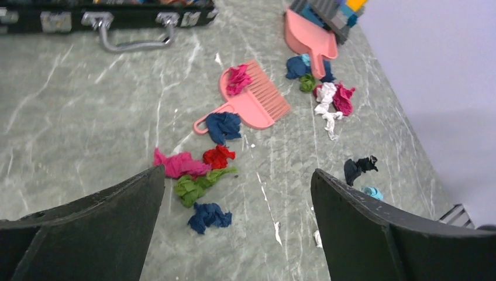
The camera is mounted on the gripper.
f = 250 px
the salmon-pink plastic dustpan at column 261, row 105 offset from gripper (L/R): Right 0.027 metres
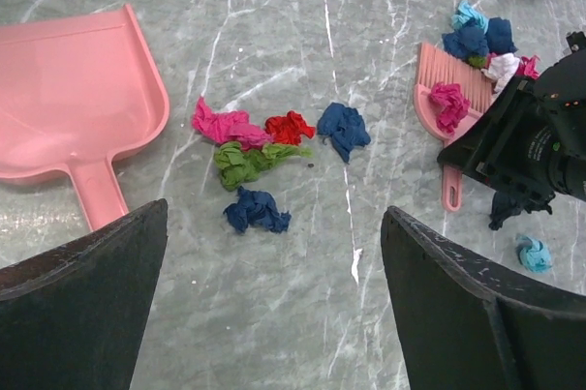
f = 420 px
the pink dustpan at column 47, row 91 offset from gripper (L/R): Left 0.174 metres
